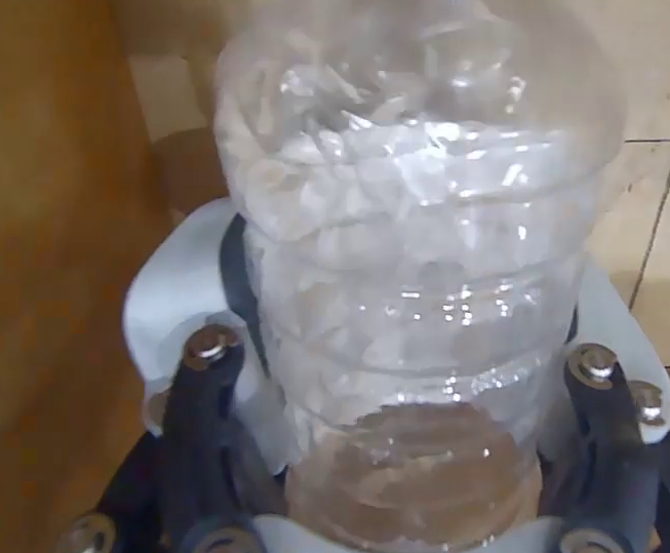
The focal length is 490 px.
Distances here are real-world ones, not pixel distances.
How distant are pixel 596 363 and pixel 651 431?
1.4 centimetres

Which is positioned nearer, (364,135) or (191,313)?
(364,135)

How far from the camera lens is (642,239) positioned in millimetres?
176

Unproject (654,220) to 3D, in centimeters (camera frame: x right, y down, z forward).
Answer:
(12.2, -2.1, 17.1)

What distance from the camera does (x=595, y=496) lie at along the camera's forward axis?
6.6 cm

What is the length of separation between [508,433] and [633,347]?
0.032 metres

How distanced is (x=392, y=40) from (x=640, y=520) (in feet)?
0.247

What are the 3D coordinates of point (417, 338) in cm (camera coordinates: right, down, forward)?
(1.3, 1.0, 7.8)

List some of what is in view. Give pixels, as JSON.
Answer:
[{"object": "bottle", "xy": [411, 189]}]

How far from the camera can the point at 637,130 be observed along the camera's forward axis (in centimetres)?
15.2

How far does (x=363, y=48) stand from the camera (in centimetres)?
6.6

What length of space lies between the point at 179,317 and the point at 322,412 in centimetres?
3.3

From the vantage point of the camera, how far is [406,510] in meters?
0.091

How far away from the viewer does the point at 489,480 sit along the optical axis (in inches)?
3.50

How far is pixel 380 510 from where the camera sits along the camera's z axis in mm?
92

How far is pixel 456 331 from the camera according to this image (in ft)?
0.256
